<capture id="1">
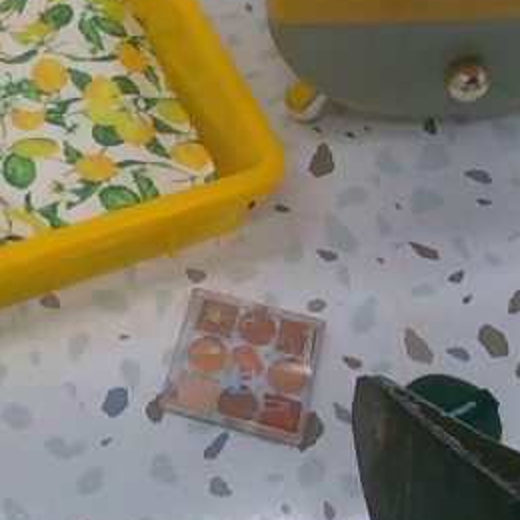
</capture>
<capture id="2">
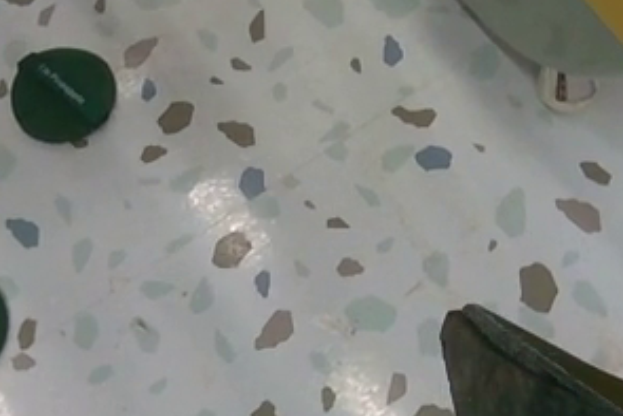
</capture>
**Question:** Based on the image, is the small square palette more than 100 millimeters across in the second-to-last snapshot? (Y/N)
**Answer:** N

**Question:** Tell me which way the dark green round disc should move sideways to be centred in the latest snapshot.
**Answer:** right

